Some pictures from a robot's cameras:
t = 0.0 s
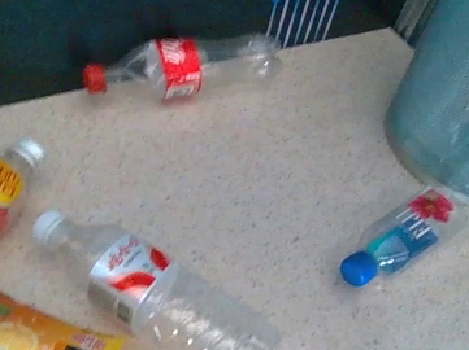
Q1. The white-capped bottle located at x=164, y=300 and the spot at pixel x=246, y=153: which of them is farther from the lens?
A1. spot at pixel x=246, y=153

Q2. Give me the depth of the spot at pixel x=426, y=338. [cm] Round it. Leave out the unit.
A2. 47

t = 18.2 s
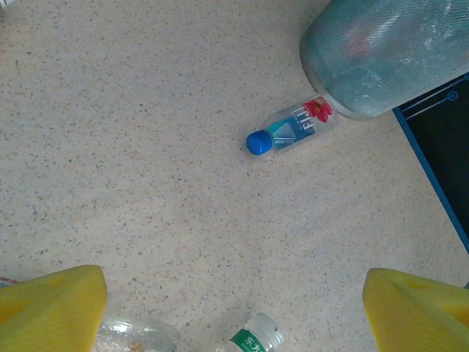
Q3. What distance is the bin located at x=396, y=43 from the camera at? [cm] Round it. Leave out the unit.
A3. 41

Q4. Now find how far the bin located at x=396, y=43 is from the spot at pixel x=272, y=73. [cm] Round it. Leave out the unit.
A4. 18

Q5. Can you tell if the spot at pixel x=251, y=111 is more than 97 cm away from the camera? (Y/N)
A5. N

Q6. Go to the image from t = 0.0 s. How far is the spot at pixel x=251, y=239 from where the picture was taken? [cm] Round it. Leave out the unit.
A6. 51

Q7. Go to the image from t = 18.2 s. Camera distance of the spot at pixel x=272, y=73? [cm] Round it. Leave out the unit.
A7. 51

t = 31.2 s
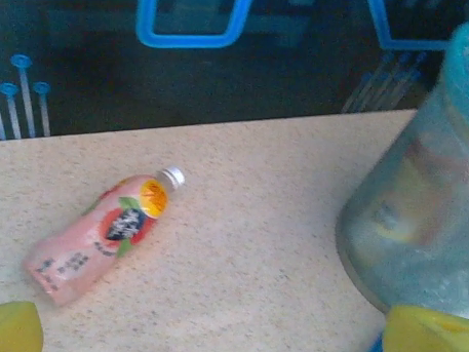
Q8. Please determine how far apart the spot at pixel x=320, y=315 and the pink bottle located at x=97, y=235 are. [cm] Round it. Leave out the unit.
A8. 28

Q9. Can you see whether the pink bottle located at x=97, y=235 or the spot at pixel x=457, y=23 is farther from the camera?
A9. spot at pixel x=457, y=23

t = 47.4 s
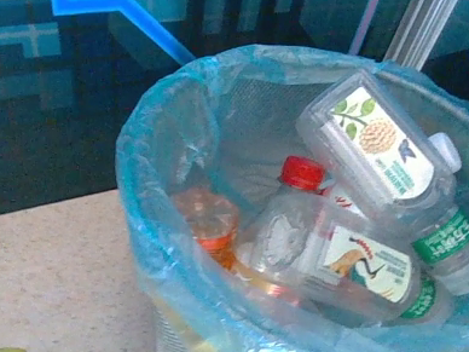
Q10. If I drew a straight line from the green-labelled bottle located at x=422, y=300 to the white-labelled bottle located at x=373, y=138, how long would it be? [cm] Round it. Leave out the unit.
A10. 12

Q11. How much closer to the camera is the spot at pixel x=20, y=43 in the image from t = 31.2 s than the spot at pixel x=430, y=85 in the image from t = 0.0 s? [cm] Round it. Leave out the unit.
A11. 15

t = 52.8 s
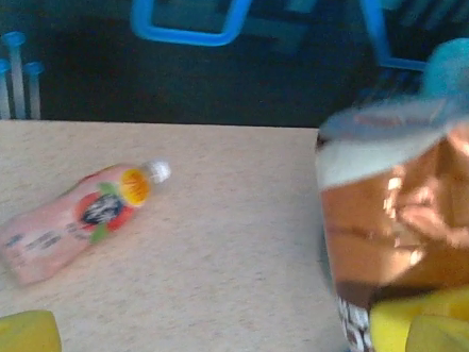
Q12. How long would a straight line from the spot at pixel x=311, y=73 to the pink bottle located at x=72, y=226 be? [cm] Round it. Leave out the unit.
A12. 41

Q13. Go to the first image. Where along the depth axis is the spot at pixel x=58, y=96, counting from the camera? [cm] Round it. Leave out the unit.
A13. 59

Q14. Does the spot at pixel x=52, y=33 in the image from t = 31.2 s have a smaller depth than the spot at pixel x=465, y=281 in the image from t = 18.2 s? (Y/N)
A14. Y

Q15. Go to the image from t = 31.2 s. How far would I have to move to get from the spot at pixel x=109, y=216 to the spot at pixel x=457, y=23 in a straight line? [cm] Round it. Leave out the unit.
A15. 60

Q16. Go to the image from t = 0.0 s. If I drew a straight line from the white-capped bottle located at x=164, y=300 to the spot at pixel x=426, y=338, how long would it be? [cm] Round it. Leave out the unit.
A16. 26

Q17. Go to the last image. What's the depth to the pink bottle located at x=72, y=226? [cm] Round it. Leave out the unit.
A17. 42

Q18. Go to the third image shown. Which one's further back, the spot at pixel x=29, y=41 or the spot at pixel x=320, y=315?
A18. spot at pixel x=320, y=315

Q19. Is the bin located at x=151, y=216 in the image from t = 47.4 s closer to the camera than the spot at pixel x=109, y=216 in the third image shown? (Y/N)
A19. Y

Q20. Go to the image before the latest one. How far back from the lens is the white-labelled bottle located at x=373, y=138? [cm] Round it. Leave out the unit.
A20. 30

